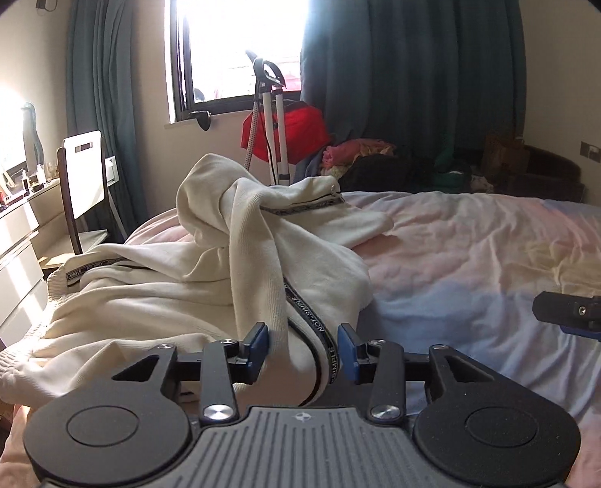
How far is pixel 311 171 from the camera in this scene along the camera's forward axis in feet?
4.669

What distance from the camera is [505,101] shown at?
1.370 m

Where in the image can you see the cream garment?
[209,285]

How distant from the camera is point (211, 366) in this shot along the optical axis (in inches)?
3.21

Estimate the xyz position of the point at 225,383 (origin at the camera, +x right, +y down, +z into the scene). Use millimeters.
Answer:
(-22, 40, 73)

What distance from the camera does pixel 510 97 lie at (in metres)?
1.356

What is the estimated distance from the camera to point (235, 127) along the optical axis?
150.6 cm

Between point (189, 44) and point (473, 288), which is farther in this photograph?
point (189, 44)

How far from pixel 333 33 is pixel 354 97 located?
1.286 feet

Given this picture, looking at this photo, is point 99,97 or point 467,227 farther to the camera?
point 99,97

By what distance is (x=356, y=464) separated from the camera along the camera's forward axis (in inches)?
1.64

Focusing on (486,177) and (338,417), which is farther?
(486,177)

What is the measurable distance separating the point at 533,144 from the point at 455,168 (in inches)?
38.56

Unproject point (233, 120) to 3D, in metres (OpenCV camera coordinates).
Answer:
(-0.385, -0.708, 1.492)

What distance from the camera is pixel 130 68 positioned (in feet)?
4.162

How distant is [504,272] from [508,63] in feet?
6.233

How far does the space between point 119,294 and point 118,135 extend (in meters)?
1.621

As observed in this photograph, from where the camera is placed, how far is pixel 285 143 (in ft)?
4.015
